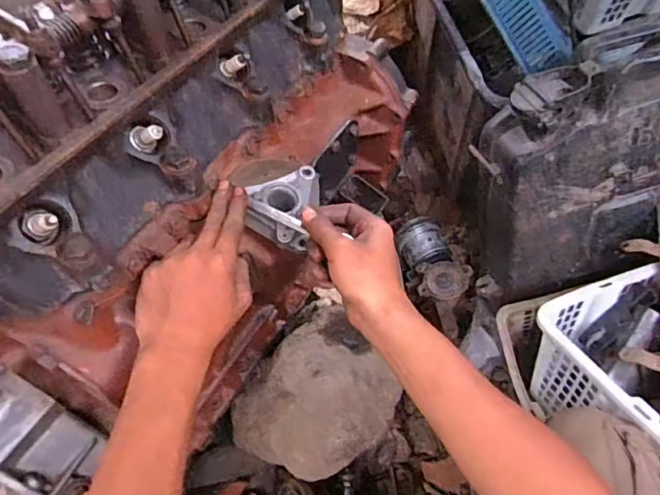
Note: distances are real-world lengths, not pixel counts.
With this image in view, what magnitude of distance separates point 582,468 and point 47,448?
470 millimetres

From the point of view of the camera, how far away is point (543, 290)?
27.65 inches

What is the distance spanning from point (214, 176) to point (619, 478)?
0.48m

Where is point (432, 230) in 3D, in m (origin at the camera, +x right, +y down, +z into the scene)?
(0.187, -0.029, 0.891)

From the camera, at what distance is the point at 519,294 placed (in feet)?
2.34

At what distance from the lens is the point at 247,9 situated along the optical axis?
489 mm

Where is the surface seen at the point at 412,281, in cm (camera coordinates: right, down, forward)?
(14.6, 6.0, 86.3)

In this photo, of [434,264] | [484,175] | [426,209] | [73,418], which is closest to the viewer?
[73,418]

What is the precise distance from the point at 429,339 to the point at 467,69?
0.47 m

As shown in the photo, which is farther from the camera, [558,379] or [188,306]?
[558,379]

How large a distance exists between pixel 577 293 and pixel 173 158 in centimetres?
48.4

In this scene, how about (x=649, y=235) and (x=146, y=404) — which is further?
(x=649, y=235)

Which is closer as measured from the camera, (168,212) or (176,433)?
(176,433)

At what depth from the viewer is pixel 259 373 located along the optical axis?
727 mm

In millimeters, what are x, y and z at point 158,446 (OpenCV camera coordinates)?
(-122, 144, 374)

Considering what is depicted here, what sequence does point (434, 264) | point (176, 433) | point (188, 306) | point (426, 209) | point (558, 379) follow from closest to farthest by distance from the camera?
point (176, 433), point (188, 306), point (558, 379), point (434, 264), point (426, 209)

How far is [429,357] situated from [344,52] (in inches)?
15.58

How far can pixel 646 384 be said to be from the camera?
584 mm

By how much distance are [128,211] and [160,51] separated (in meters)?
0.13

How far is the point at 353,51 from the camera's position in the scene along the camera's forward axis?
24.36 inches

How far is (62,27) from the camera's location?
39.8cm

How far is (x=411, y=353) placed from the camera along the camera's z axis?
40.9cm

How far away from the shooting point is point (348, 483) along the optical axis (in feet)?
2.33
